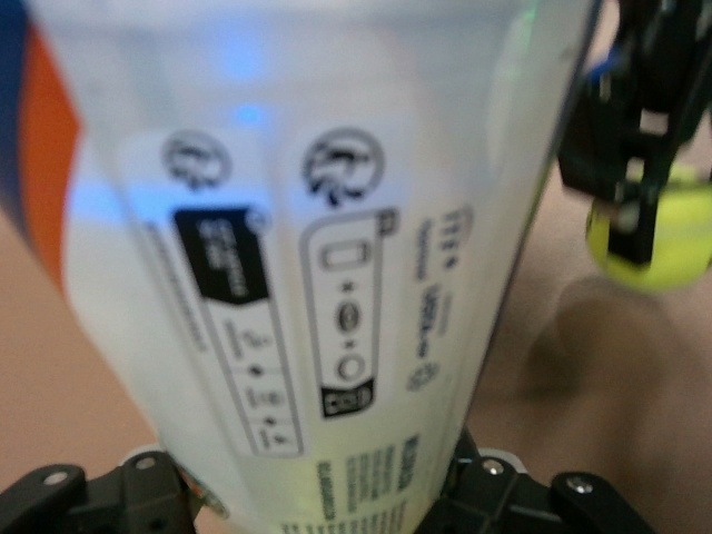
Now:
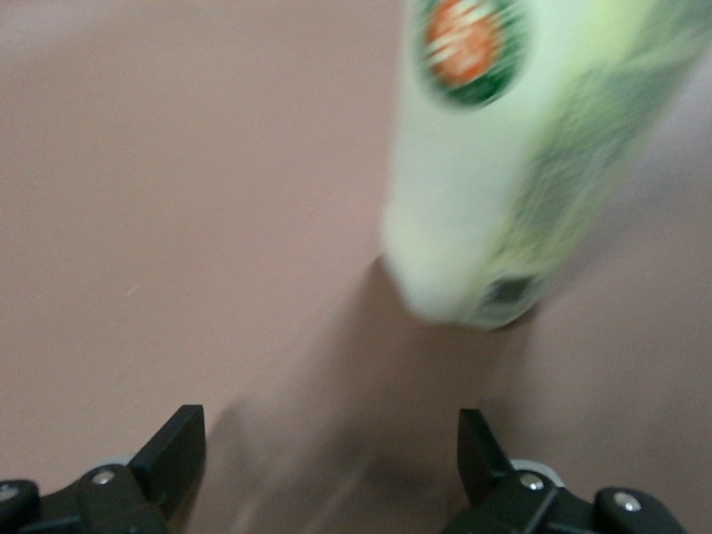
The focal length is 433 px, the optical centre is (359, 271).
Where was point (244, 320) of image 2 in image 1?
out of view
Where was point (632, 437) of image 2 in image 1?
out of view
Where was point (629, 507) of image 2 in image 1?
on the gripper
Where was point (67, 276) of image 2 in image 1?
out of view
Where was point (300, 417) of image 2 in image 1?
out of view
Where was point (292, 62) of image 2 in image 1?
hidden
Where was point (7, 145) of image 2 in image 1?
out of view
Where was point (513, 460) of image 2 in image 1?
on the gripper
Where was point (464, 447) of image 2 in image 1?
on the gripper
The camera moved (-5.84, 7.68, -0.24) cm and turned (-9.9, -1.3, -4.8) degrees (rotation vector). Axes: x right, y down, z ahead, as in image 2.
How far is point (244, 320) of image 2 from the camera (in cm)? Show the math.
In image 1: out of view, so can't triangulate
Depth by eye ≈ 18.4 cm
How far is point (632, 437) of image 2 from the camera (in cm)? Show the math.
In image 1: out of view, so can't triangulate
Depth by eye ≈ 16.0 cm
